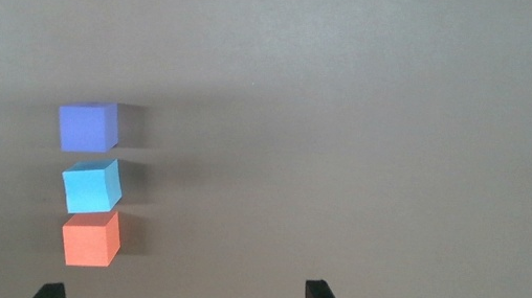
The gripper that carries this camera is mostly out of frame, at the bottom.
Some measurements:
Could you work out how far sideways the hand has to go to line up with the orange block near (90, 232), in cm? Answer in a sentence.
The TCP must translate sideways to align with the orange block near (90, 232), by 15.6 cm left.
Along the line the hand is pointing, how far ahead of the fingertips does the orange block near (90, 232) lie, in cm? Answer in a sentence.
In the gripper's forward direction, the gap from the tips to the orange block near (90, 232) measures 38.9 cm.
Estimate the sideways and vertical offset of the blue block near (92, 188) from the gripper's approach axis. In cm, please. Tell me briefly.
You'd move 14.7 cm left and 4.8 cm down.
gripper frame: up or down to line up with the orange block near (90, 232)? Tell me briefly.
It's down.
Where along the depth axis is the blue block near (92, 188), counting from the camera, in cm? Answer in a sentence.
In camera coordinates, the blue block near (92, 188) has a depth of 54.1 cm.
